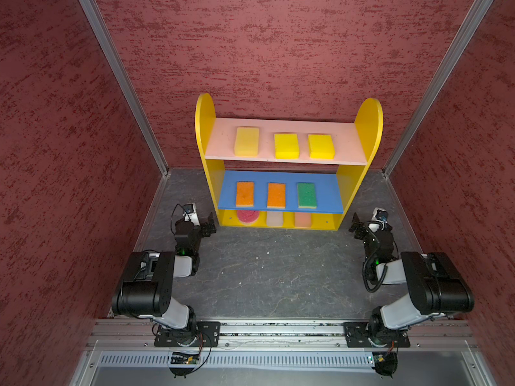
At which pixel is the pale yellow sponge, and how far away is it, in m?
(246, 145), 0.699 m
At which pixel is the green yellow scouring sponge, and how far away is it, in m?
(307, 192), 0.938 m
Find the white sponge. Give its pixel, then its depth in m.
(275, 219), 1.001 m
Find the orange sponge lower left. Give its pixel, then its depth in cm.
(276, 198), 91.4 cm
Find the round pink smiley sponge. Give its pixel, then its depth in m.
(246, 216), 0.997 m
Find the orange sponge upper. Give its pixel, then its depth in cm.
(245, 190), 94.2 cm
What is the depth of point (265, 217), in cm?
101.2
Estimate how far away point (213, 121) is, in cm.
82.4
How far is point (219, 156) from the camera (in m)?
0.701
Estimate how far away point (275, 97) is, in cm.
95.2
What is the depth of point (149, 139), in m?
1.101
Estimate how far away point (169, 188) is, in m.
1.157
